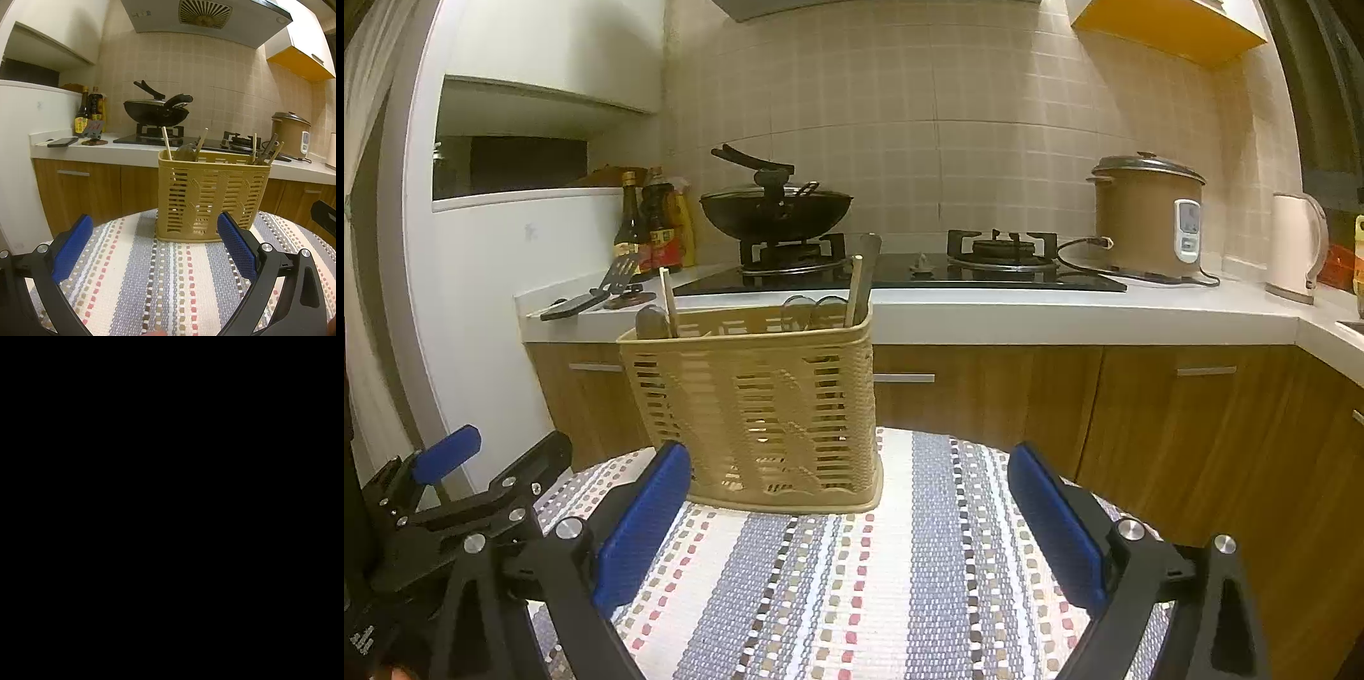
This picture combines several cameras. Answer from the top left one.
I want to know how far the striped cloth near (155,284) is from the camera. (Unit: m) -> About 0.171 metres from the camera.
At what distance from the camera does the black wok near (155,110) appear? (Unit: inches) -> The depth is 23.6 inches.
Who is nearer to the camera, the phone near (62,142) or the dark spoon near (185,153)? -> The dark spoon, by the look of it.
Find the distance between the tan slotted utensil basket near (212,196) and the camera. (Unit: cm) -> 22.9 centimetres or so.
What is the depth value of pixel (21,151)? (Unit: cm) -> I'd say 40.3 centimetres.
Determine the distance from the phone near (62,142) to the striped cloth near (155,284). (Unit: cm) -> ~49.7 centimetres
